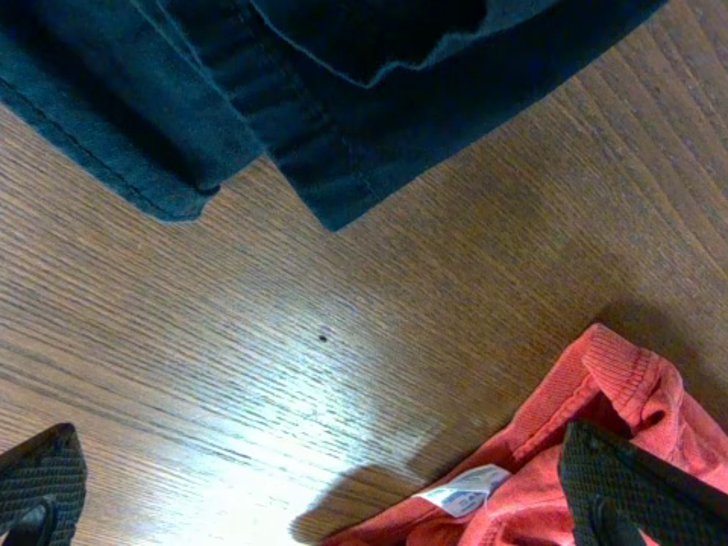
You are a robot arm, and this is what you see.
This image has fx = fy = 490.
**Question:** Dragging the dark navy garment at x=170, y=88 to the right in the image: away from the centre or toward the centre?
**Answer:** Toward the centre.

**Question:** Suppose the picture is shown in a mirror. Does the dark navy garment at x=170, y=88 then appear on the left?
**Answer:** No.

